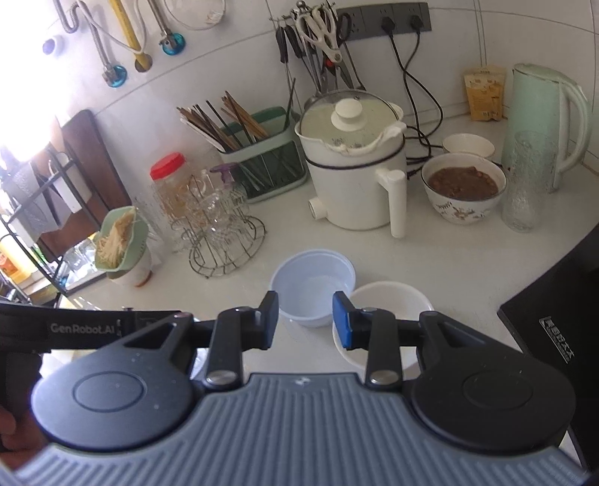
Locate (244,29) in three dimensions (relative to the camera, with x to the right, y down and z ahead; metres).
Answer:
(-0.132, -0.444, 0.490)

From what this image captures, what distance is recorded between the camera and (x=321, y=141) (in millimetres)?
377

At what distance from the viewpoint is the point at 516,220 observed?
1.205 ft

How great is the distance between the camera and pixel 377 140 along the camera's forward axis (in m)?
0.36

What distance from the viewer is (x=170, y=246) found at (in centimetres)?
56.0

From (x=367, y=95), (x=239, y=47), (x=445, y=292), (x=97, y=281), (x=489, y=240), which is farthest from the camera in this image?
(x=97, y=281)

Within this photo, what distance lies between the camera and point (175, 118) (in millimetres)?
569

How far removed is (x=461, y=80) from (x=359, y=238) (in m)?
0.64

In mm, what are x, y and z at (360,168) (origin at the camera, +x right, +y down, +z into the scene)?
(81, -88, 387)

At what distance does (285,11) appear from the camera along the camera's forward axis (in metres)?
0.48

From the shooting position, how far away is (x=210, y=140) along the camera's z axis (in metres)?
0.53

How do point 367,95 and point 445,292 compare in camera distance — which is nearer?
point 445,292

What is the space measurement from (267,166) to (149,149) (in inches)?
12.12

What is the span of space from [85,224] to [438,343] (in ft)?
2.55

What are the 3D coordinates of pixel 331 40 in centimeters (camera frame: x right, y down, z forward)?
(5.3, -36.5, 44.6)

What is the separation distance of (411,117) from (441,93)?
13.5cm

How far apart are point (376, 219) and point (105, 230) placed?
0.57 m

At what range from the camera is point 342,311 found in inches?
4.04

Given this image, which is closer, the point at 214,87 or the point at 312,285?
the point at 312,285

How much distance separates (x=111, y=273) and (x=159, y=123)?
361 millimetres

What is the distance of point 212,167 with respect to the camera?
1.734 ft

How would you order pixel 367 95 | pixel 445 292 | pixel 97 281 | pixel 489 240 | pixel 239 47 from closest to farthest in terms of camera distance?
pixel 445 292
pixel 489 240
pixel 367 95
pixel 239 47
pixel 97 281
